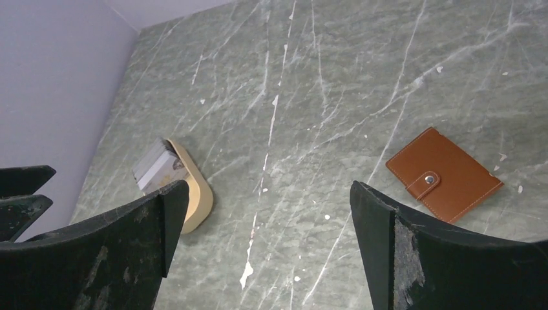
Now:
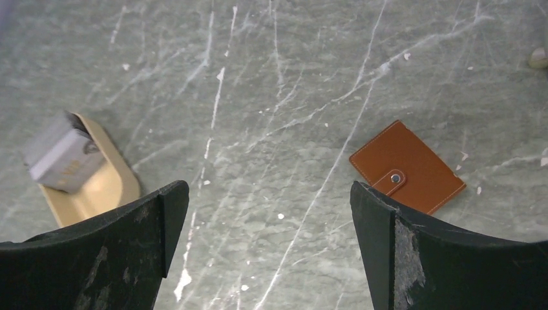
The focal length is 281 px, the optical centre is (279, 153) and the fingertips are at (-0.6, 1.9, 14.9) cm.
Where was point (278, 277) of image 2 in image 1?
[326, 270]
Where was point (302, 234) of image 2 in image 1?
[346, 232]
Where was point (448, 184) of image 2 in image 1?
[483, 183]
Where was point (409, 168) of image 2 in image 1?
[443, 169]
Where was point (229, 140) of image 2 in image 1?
[283, 154]
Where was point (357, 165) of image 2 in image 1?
[393, 169]
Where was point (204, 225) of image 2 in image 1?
[263, 225]
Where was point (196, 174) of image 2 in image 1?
[256, 183]
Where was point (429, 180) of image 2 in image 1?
[463, 180]
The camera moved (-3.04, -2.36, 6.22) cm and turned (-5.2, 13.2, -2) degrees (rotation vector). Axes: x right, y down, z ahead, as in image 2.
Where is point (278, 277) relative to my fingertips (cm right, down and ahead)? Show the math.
In image 1: (326, 270)
Lens distortion: small
Without the rotation = (326, 270) rotated by (5.2, -13.2, 2) degrees = (257, 240)
Parallax in y = 240 − 277 = -37 px
Pixels from centre = 240 − 153 = 87 px
Depth = (focal length × move down − pixels from centre × move ahead) / parallax = (281 × (-2.36) − 87 × 6.22) / (-37) = (-663.16 − 541.14) / (-37) = -1204.3 / (-37) = 32.5 cm
Right of the camera = (x − centre x) × depth / focal length = (278 − 279) × 32.5 / 281 = -0.1 cm
Down from the camera = (y − centre y) × depth / focal length = (277 − 153) × 32.5 / 281 = 14.3 cm
From the fingertips = (right, down, depth) − fingertips = (-0.1, 14.3, 32.5) − (-0.6, 1.9, 14.9) = (0.5, 12.4, 17.6) cm
If I closed now, would that point be between the fingertips? no
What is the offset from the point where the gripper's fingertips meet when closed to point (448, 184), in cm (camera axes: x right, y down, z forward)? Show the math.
In image 1: (483, 183)
Lens distortion: small
Without the rotation = (483, 183) rotated by (5.2, -13.2, 2) degrees = (396, 160)
Parallax in x = 396 − 448 = -52 px
Pixels from centre = 396 − 279 = 117 px
Depth = (focal length × move right − pixels from centre × move ahead) / parallax = (281 × (-3.04) − 117 × 6.22) / (-52) = (-854.24 − 727.74) / (-52) = -1581.98 / (-52) = 30.4 cm
Right of the camera ≈ 18.5 cm
Down from the camera ≈ 3.4 cm
From the fingertips = (right, down, depth) − fingertips = (18.5, 3.4, 30.4) − (-0.6, 1.9, 14.9) = (19.1, 1.5, 15.5) cm
If I closed now, would that point be between the fingertips? no
